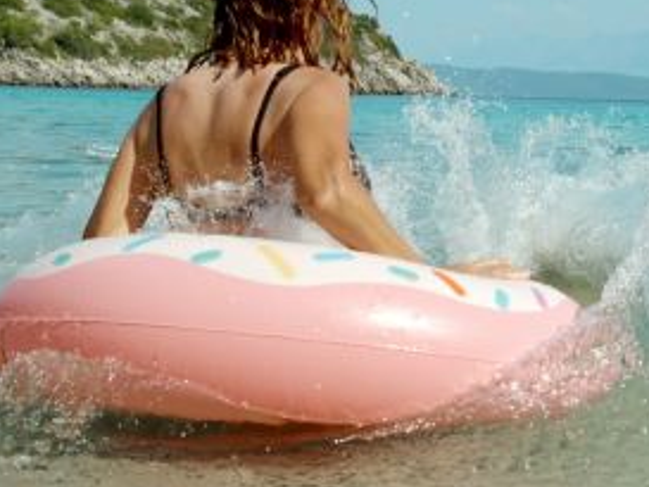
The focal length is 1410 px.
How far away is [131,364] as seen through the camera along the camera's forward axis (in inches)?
164

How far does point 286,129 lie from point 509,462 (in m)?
1.23

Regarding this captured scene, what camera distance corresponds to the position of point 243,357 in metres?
4.10

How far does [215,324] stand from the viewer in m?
4.09

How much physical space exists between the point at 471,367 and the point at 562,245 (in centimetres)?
393

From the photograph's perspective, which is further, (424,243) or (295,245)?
(424,243)

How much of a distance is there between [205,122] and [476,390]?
4.03ft

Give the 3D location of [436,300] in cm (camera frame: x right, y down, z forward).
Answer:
(34, 17, 425)

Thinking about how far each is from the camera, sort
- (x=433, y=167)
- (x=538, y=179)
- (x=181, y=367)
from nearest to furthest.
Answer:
(x=181, y=367), (x=538, y=179), (x=433, y=167)

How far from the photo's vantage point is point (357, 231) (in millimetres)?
4502

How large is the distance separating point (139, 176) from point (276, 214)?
19.2 inches

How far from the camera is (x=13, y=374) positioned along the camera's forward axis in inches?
174

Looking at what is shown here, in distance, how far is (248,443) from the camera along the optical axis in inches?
168

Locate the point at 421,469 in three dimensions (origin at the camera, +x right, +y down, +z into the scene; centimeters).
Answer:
(27, 63, 395)

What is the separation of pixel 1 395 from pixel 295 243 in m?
1.06

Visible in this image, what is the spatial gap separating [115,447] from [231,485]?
1.67 feet

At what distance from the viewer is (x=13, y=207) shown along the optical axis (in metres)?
11.9

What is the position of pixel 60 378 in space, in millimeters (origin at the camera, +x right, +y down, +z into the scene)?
(-791, 407, 4304)

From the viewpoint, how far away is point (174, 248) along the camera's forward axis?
14.0 feet

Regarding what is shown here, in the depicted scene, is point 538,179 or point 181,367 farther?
point 538,179

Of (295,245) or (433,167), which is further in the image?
(433,167)

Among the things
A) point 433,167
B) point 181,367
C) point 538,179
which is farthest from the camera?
point 433,167

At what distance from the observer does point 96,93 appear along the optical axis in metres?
77.8
